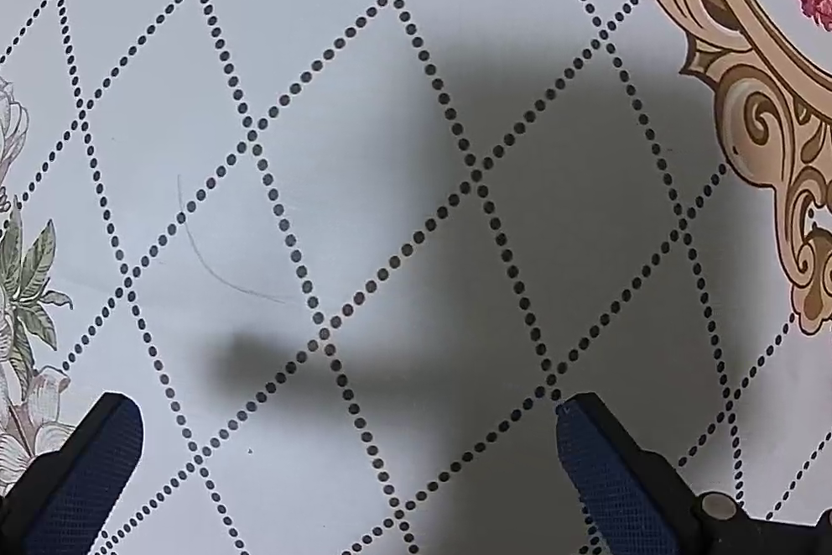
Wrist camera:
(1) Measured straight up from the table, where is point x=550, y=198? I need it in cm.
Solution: 0.0 cm
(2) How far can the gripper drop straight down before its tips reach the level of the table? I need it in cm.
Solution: 2.4 cm
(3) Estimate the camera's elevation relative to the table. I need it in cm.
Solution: 15.3 cm
